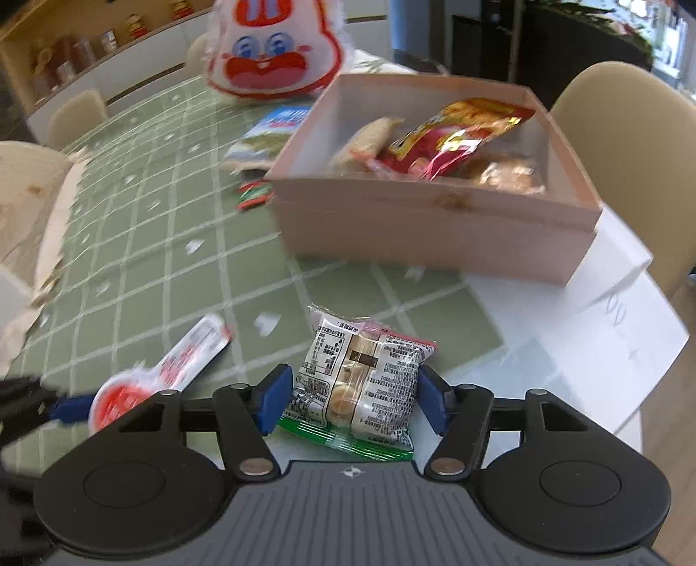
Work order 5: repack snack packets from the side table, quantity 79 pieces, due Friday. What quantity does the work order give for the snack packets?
The work order gives a quantity of 79 pieces.
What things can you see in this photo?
Snack packets, an open box, a tablecloth, chairs, a gripper
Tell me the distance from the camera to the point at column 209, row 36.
The camera is 34.2 cm from the point at column 209, row 36.
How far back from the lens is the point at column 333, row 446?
The depth is 12.5 cm.
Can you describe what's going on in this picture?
A black gripper with blue pads is at a small clear snack packet on a table with a green checked cloth, with an open pinkish box of other packets behind it.
